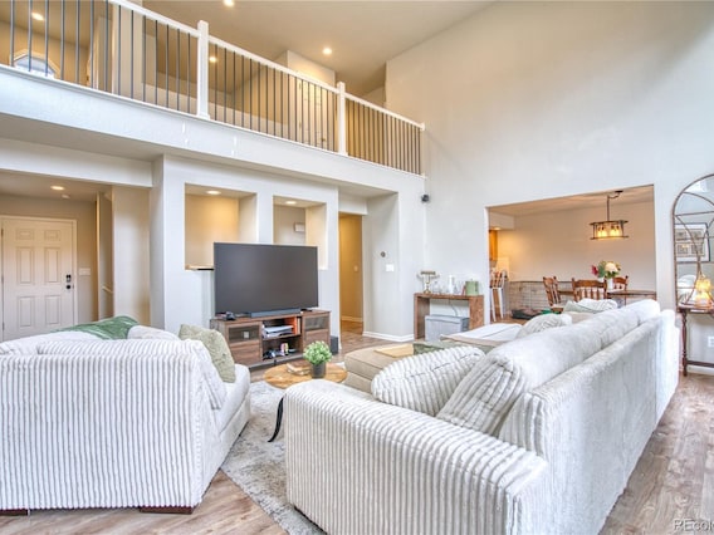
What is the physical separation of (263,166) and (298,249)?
3.73 feet

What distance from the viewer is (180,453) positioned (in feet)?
5.66

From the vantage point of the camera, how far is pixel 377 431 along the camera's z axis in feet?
4.29

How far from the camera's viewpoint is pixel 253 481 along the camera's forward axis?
204 cm

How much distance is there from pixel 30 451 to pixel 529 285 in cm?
867

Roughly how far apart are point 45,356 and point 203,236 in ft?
13.6

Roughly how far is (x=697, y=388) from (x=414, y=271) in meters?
3.73

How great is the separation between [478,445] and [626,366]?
118 centimetres

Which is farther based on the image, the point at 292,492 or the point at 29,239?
the point at 29,239

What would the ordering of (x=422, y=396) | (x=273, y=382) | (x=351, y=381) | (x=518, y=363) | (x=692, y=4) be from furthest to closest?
1. (x=692, y=4)
2. (x=273, y=382)
3. (x=351, y=381)
4. (x=422, y=396)
5. (x=518, y=363)

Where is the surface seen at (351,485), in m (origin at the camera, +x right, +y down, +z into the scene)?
(-0.02, 0.82, 1.41)

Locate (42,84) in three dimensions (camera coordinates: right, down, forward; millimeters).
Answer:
(-2574, -1494, 3020)

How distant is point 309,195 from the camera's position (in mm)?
5311

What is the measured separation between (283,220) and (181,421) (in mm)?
5129

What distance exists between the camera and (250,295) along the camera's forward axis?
451cm

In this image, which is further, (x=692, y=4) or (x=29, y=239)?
(x=29, y=239)

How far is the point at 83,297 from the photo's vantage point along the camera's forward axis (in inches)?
236

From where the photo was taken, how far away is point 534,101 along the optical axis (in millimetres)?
5211

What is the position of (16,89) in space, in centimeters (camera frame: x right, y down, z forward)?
(-269, -140, 292)

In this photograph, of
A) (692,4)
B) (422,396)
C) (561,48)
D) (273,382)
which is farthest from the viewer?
(561,48)

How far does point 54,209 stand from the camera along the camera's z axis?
19.1ft

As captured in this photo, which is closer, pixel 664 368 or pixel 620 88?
pixel 664 368

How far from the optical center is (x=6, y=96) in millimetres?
2878
